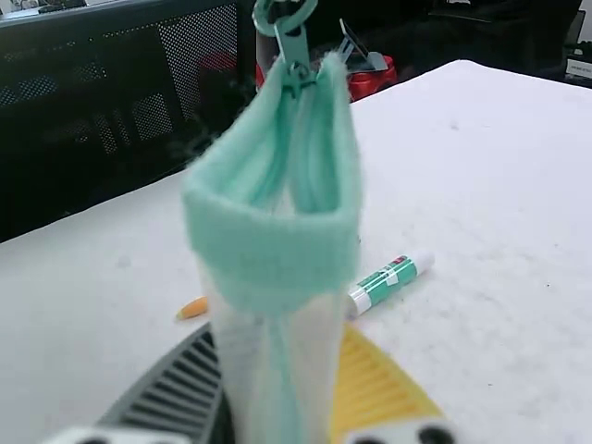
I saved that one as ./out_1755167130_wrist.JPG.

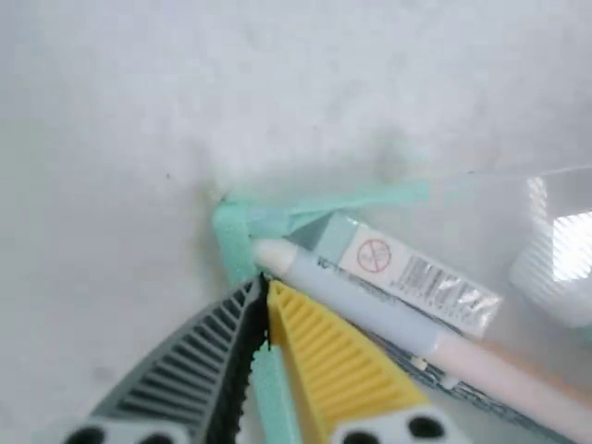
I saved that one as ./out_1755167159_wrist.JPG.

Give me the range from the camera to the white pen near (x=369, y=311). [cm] It's roughly 16.2 centimetres from the lens.
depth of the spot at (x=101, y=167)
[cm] It's 16.7 centimetres away.
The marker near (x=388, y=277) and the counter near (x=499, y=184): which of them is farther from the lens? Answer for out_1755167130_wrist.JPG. The counter.
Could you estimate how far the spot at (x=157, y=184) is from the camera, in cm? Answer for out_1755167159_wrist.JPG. It's roughly 16.9 centimetres from the lens.
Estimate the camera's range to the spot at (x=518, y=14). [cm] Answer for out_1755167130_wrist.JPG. Roughly 137.5 centimetres.
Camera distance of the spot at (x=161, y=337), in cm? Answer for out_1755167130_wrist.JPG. Approximately 30.6 centimetres.
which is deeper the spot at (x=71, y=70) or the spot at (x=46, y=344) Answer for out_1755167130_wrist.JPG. The farther one is the spot at (x=71, y=70).
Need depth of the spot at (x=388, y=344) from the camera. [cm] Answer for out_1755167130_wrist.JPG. It's about 27.9 centimetres away.
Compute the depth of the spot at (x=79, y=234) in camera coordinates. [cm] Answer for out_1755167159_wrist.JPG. It's about 17.2 centimetres away.
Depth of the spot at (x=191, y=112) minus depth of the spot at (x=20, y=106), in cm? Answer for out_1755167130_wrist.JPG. 13.9 centimetres behind.
